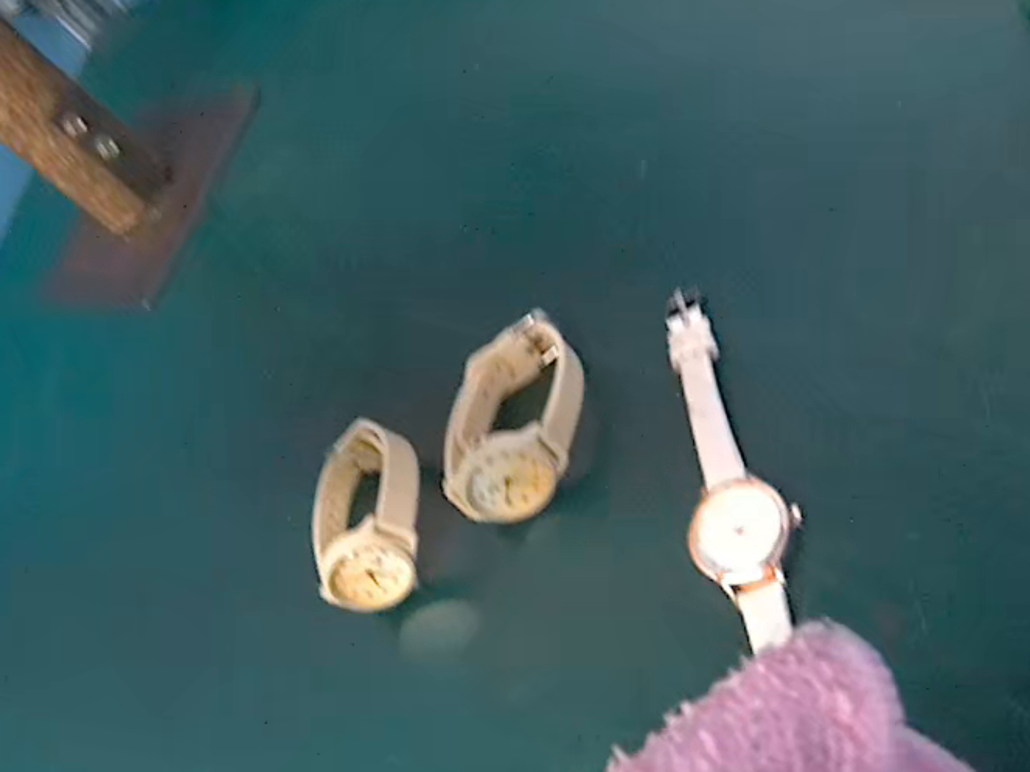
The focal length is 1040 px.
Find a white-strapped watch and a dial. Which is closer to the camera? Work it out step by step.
White-strapped watch: pixel (497, 469), depth ≈ 34.7 cm
Dial: pixel (746, 521), depth ≈ 30.2 cm
Comparison: 30.2 < 34.7
Closer to the camera: dial
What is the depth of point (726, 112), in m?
0.397
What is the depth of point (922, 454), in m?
0.289
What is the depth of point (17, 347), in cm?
70.2
